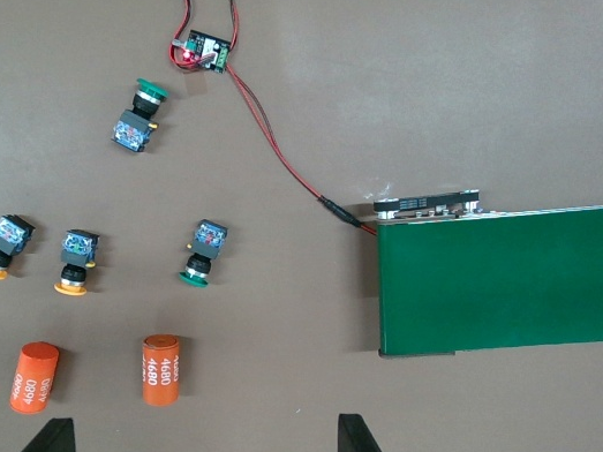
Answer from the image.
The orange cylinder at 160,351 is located 15.6 inches from the end effector's fingertips.
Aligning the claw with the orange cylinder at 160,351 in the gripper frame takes 3.3 inches to the left and 3.4 inches down.
